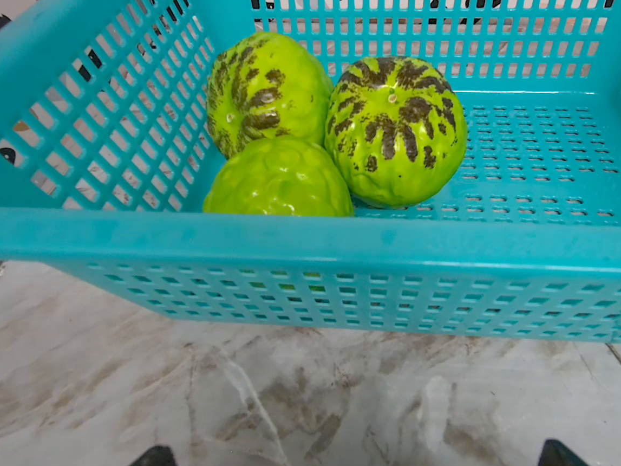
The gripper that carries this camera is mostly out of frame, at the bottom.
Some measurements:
For a student exercise: find the displacement, in the gripper frame, from the fingertips to the green custard apple at (397, 126). A rough figure will do.

Right 18 millimetres, up 62 millimetres, forward 110 millimetres

